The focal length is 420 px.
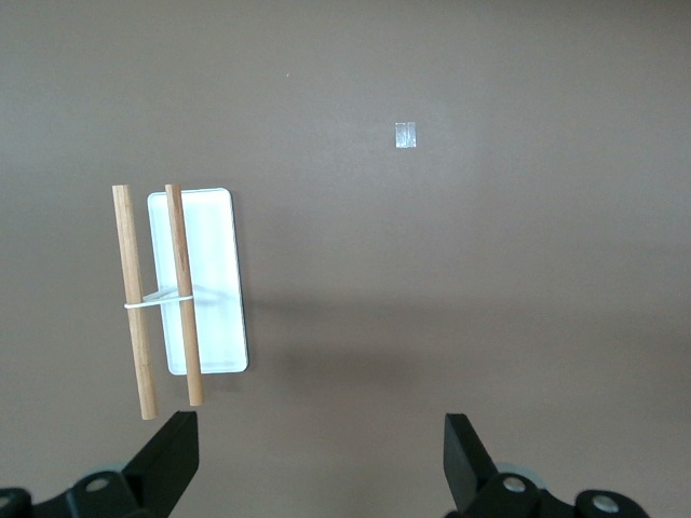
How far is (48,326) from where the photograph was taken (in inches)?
22.16

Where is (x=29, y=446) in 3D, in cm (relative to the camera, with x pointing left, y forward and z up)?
(44.8, 58.3, -25.6)

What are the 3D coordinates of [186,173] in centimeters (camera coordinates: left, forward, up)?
(20.8, 53.4, 11.6)

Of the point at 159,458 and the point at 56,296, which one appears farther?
the point at 56,296

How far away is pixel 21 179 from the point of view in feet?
1.781

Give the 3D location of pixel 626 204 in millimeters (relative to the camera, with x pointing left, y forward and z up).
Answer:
(-348, 519, 74)

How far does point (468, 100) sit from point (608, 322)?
0.335m

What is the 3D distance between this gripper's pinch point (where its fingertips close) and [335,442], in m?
0.441

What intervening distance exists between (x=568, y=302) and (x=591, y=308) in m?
0.030

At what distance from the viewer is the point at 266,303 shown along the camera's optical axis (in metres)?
0.549

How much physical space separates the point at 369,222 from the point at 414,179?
77 millimetres

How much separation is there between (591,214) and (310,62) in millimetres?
398

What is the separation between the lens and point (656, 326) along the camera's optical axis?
534mm

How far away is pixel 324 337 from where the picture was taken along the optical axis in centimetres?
55.1

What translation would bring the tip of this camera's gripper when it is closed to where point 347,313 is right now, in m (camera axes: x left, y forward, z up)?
(-0.008, 0.382, -0.003)

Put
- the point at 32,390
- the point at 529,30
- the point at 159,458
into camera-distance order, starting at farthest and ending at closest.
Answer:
the point at 32,390, the point at 529,30, the point at 159,458

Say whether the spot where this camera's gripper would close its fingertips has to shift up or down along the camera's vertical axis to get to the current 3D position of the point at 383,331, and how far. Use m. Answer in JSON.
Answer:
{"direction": "down", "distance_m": 0.027}

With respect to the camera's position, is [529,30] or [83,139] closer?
[529,30]

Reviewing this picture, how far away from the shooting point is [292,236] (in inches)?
21.19

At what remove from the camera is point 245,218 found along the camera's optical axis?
21.17 inches

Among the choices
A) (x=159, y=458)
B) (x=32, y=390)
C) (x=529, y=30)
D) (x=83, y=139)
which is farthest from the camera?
(x=32, y=390)

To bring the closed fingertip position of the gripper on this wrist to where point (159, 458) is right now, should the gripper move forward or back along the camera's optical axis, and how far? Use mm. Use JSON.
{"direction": "back", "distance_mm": 45}

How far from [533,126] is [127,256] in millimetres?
486

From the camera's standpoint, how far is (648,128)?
1.668ft

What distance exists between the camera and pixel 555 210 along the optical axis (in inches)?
20.58

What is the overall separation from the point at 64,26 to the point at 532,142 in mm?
602
